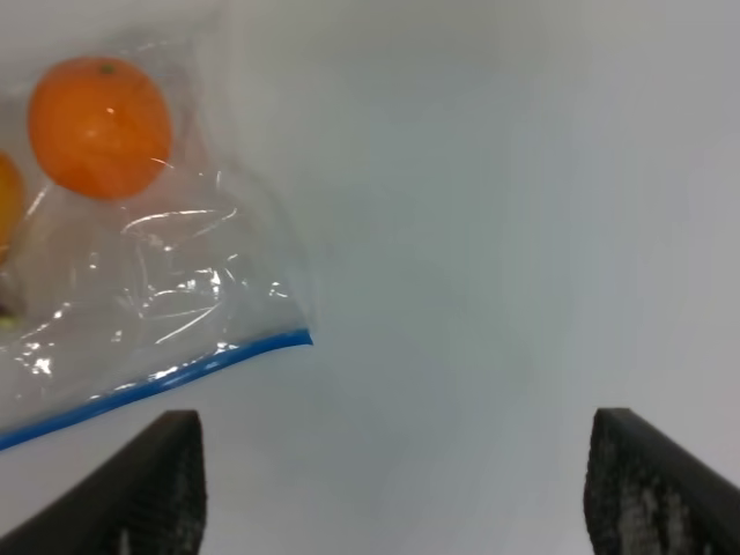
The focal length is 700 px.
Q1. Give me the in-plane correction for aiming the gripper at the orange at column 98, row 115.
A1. left 5.3 inches, up 0.4 inches

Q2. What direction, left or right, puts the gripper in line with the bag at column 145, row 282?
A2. left

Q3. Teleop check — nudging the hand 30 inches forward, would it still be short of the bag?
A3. nope

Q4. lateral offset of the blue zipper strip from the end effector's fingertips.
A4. left 3.1 inches

